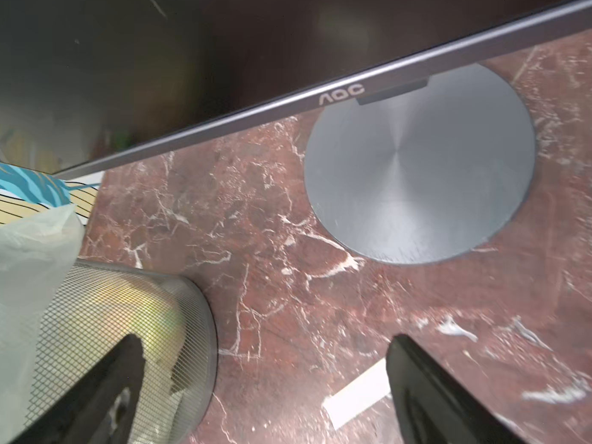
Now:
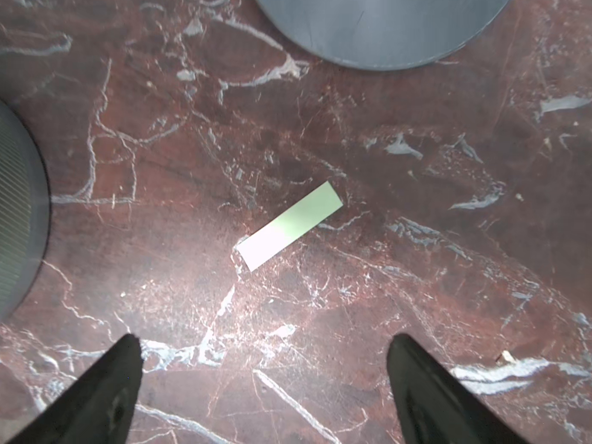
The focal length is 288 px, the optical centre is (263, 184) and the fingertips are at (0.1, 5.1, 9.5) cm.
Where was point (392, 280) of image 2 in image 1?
out of view
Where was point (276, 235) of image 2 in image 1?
[352, 400]
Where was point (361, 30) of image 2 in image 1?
[393, 236]
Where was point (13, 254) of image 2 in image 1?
[200, 386]
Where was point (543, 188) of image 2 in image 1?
out of view
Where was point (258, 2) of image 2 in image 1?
[322, 225]
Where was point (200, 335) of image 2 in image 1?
out of view
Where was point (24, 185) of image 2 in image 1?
[206, 341]
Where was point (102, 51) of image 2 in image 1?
[244, 259]
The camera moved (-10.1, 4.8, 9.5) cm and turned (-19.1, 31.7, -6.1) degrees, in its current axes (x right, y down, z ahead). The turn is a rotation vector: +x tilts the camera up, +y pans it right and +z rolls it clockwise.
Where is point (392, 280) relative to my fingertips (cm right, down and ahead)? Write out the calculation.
In image 1: out of view, so can't triangulate
Estimated depth ~ 19.7 cm
Right of the camera ~ 8.8 cm
Down from the camera ~ 6.1 cm
From the fingertips = (right, down, depth) - fingertips = (8.8, 6.1, 19.7) - (0.1, 5.1, 9.5) = (8.7, 1.0, 10.2) cm
Would the fingertips close on that exact spot? no
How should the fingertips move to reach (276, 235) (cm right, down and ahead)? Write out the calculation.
In image 1: (352, 400)
Lens distortion: small
Corrected for the turn = (352, 400) rotated by (19.1, -31.7, 6.1) degrees = (171, 275)
Shift in x = 171 - 276 = -105 px
Pixels from centre = 171 - 263 = -92 px
Depth = (focal length * move right - pixels from centre * move ahead) / shift = (288 * (-10.1) - (-92) * 9.5) / (-105) = (-2908.8 - (-874)) / (-105) = -2034.8 / (-105) = 19.4 cm
Right of the camera ~ 0.8 cm
Down from the camera ~ 3.2 cm
From the fingertips = (right, down, depth) - fingertips = (0.8, 3.2, 19.4) - (0.1, 5.1, 9.5) = (0.7, -1.9, 9.9) cm
Would the fingertips close on that exact spot? no
